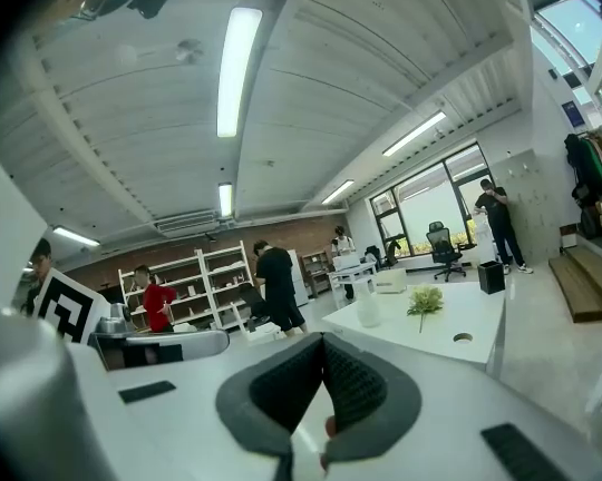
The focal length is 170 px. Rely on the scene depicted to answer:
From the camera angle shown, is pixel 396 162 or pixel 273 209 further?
pixel 273 209

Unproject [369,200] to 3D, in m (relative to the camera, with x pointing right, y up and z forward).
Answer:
(2.150, 1.287, 5.004)

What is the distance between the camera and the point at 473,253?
2.349m

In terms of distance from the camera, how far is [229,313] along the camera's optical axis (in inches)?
156.61

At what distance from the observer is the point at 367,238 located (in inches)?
203.29

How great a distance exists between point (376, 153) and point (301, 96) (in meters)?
2.139

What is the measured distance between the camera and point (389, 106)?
1.817m

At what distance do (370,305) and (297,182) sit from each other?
3.468m

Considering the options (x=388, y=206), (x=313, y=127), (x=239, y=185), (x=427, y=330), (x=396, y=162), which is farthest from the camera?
(x=388, y=206)

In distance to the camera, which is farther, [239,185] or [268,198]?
[268,198]

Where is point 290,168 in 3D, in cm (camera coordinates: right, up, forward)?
(-21.7, 136.3, 309.4)

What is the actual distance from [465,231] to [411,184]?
1793 millimetres

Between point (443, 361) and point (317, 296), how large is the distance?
14.520 feet

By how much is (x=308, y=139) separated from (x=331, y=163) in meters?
0.960

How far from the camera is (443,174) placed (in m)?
2.983

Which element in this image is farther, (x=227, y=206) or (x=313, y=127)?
(x=227, y=206)

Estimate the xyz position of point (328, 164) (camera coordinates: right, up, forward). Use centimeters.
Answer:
(52.2, 154.2, 320.8)

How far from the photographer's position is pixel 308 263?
499.4cm

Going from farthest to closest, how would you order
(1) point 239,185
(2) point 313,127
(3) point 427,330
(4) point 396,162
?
1. (4) point 396,162
2. (1) point 239,185
3. (2) point 313,127
4. (3) point 427,330

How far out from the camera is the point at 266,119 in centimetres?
182.3

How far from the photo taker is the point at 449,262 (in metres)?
2.403

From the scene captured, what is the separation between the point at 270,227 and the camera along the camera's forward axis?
4.830 meters

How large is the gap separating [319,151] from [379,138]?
3.364 feet
